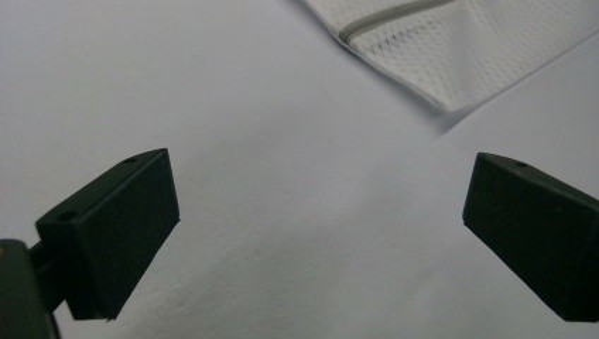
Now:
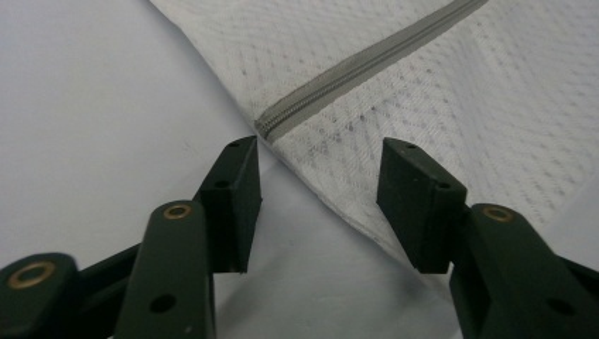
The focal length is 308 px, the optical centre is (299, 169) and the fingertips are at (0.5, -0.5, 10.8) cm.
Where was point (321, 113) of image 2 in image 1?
[382, 26]
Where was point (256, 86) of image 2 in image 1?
[340, 15]
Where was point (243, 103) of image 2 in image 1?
[332, 23]
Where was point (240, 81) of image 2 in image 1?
[331, 13]
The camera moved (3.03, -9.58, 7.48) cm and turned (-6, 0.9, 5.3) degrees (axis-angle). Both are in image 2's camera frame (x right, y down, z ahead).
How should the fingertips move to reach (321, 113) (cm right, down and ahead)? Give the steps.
In image 1: (382, 26)
Lens distortion: small
With the camera's turn undone = (382, 26) rotated by (6, -0.9, -5.3) degrees = (366, -22)
Shift in y = -22 - 113 = -135 px
Pixels from centre = -22 - 169 = -191 px
Depth = (focal length * move down - pixels from centre * move ahead) / shift = (308 * (-9.58) - (-191) * 7.48) / (-135) = (-2950.64 - (-1428.68)) / (-135) = -1521.96 / (-135) = 11.3 cm
Right of the camera = (x - centre x) * depth / focal length = (321 - 299) * 11.3 / 308 = 0.8 cm
Down from the camera = (y - centre y) * depth / focal length = (113 - 169) * 11.3 / 308 = -2.1 cm
From the fingertips = (right, down, depth) - fingertips = (0.8, -2.1, 11.3) - (0.5, -0.5, 10.8) = (0.3, -1.6, 0.5) cm
Is that point where the fingertips would close? maybe
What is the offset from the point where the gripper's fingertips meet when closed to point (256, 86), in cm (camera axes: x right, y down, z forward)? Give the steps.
In image 1: (340, 15)
Lens distortion: small
With the camera's turn undone = (340, 15) rotated by (6, -0.9, -5.3) degrees = (321, -31)
Shift in y = -31 - 86 = -117 px
Pixels from centre = -31 - 169 = -200 px
Depth = (focal length * move down - pixels from centre * move ahead) / shift = (308 * (-9.58) - (-200) * 7.48) / (-117) = (-2950.64 - (-1496)) / (-117) = -1454.64 / (-117) = 12.4 cm
Right of the camera = (x - centre x) * depth / focal length = (256 - 299) * 12.4 / 308 = -1.7 cm
Down from the camera = (y - centre y) * depth / focal length = (86 - 169) * 12.4 / 308 = -3.3 cm
From the fingertips = (right, down, depth) - fingertips = (-1.7, -3.3, 12.4) - (0.5, -0.5, 10.8) = (-2.2, -2.8, 1.6) cm
Is that point where the fingertips would close? no
